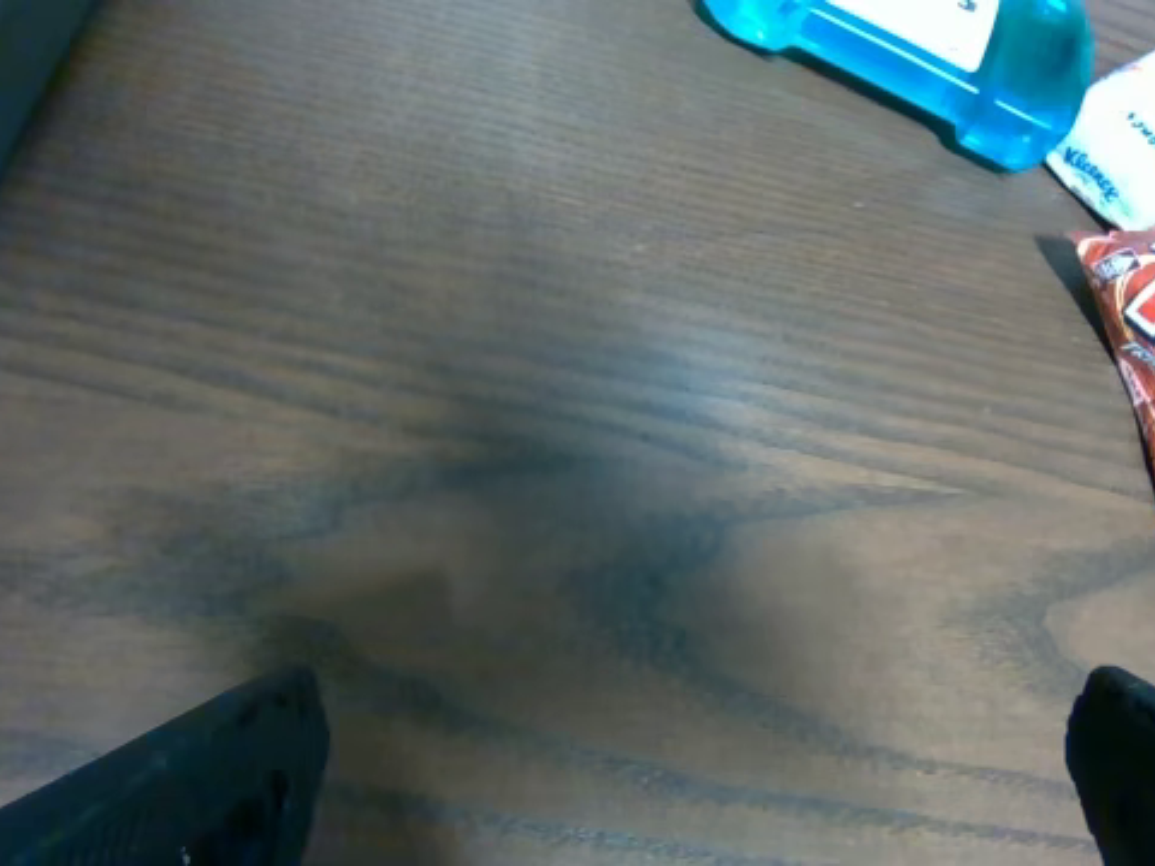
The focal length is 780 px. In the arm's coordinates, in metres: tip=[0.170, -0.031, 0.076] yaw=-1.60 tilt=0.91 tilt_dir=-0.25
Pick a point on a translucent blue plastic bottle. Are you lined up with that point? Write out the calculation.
Translucent blue plastic bottle: at (982, 61)
Where the gripper would land if it went straight down: (577, 741)
Offset right in the picture ~ 0.114 m
Offset up in the picture ~ 0.209 m
Picture right, in the arm's axes = (cos(yaw), sin(yaw)) = (cos(-1.60), sin(-1.60)) = (-0.029, -1.000)
Picture up, in the arm's axes = (-sin(yaw), cos(yaw)) = (1.000, -0.029)
Move = offset right * picture right + offset up * picture up = 0.114 * (-0.029, -1.000) + 0.209 * (1.000, -0.029) = (0.206, -0.120) m
New position = tip + move = (0.170, -0.031) + (0.206, -0.120) = (0.376, -0.151) m
Distance to move = sqrt(0.206**2 + (-0.120)**2) = 0.238 m
Lined up (within 0.02 m)? 0.238 >= 0.02, so no
